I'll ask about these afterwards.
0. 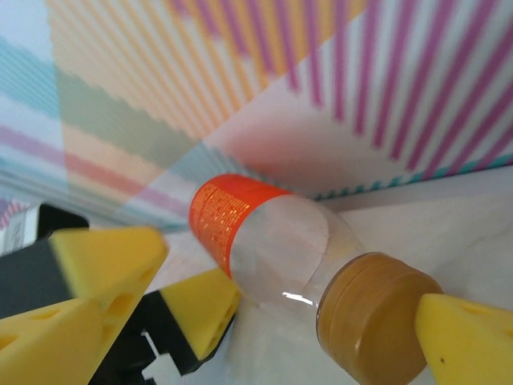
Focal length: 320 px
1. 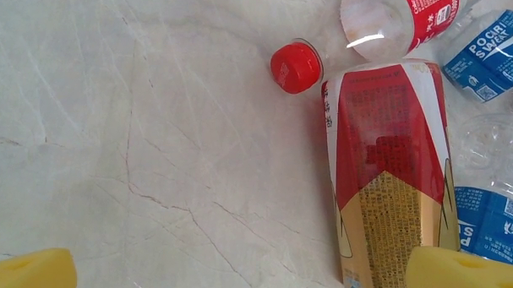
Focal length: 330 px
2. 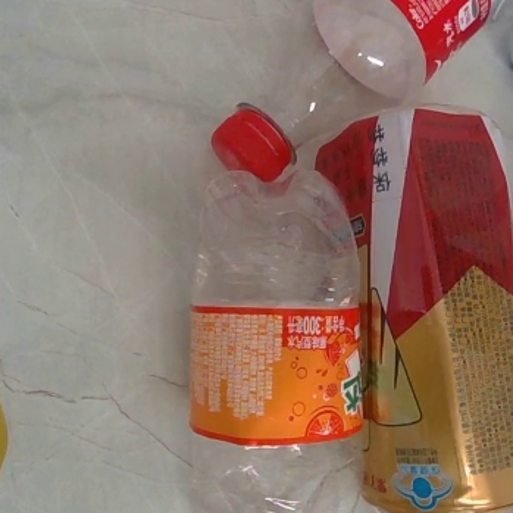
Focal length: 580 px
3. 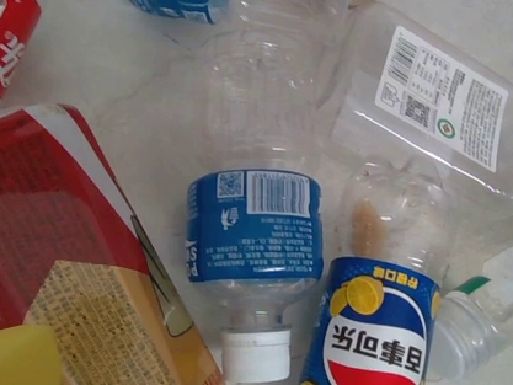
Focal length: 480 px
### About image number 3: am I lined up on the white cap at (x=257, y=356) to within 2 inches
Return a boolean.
False

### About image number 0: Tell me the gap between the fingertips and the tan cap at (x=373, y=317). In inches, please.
The gap between the jaw tips and the tan cap at (x=373, y=317) is about 1.3 inches.

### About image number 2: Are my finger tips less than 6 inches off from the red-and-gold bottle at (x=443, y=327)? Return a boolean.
True

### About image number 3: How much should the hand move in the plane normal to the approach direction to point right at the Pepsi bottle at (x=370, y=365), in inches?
The planar move that aligns the end effector with the Pepsi bottle at (x=370, y=365) is 1.2 inches to the right and 3.7 inches down.

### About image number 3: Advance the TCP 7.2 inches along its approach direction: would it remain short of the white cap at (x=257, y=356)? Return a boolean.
False

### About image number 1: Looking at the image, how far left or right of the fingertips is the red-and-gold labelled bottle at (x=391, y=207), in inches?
The off-center distance of the red-and-gold labelled bottle at (x=391, y=207) from the gripper centerline is 3.2 inches to the right.

